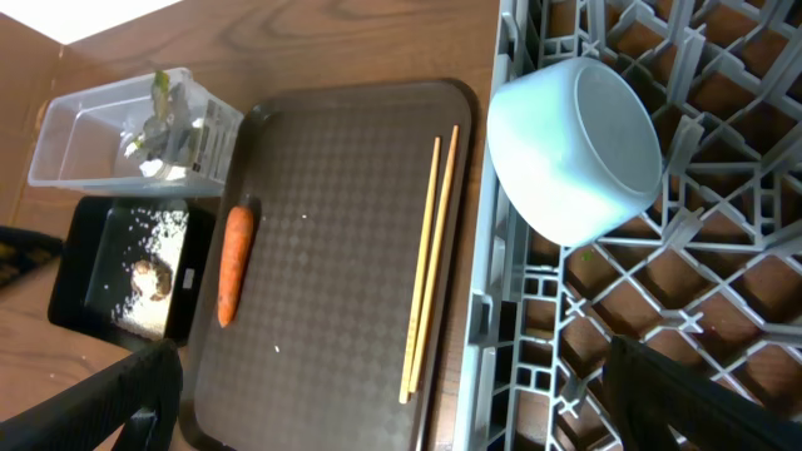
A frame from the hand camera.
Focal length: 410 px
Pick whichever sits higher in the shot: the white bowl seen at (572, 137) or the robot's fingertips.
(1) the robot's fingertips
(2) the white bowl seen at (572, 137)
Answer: (2)
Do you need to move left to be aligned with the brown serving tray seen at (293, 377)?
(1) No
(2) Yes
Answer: (2)
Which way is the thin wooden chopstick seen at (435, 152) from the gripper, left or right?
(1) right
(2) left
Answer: (1)
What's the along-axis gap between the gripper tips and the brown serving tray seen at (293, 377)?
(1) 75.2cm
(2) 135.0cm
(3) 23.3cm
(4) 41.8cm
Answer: (3)
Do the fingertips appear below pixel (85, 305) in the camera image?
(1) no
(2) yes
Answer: (2)
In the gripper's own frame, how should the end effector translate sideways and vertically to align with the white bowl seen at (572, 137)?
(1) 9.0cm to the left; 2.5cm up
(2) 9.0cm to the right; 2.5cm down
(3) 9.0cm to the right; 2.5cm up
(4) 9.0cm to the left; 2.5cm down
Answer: (3)
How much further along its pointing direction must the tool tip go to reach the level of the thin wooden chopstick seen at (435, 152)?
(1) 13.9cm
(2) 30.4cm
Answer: (2)
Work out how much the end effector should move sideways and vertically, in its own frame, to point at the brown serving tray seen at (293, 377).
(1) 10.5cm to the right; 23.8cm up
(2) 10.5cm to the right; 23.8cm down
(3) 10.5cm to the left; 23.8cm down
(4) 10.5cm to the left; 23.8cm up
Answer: (3)
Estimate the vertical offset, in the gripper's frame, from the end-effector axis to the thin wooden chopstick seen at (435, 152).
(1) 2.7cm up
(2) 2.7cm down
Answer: (2)
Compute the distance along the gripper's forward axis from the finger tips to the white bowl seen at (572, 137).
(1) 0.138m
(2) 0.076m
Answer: (1)
